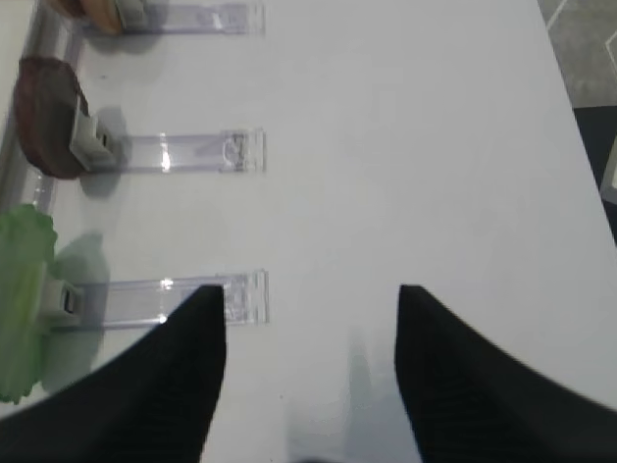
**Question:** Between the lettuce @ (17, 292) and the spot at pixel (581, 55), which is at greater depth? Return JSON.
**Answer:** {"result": "spot at pixel (581, 55)"}

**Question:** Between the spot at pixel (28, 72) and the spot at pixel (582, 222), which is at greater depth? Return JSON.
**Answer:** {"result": "spot at pixel (582, 222)"}

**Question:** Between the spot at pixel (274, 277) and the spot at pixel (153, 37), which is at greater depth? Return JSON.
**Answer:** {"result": "spot at pixel (153, 37)"}

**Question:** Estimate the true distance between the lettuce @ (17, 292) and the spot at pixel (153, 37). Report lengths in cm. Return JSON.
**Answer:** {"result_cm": 26.6}

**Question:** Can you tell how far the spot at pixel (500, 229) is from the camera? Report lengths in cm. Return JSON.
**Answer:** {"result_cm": 37.8}

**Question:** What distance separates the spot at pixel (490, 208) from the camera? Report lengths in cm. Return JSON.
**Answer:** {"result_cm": 38.5}

